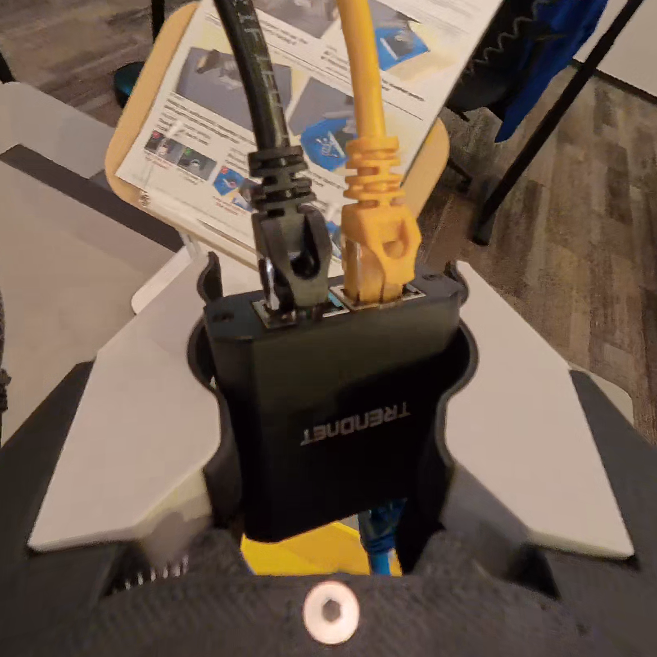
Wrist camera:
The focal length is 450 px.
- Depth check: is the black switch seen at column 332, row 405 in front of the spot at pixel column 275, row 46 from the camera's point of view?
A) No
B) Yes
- B) Yes
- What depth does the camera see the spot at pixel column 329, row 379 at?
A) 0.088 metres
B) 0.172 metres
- A) 0.088 metres
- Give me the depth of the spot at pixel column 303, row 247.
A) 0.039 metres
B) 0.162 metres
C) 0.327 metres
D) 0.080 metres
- D) 0.080 metres
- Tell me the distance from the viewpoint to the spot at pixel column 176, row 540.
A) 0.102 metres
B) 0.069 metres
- B) 0.069 metres
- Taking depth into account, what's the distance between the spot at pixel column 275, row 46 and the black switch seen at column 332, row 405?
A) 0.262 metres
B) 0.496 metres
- B) 0.496 metres
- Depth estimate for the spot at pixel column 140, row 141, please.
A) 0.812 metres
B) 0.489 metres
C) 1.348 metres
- B) 0.489 metres
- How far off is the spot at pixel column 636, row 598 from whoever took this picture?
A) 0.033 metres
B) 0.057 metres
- B) 0.057 metres
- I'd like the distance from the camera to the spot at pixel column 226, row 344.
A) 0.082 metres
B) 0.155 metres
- A) 0.082 metres
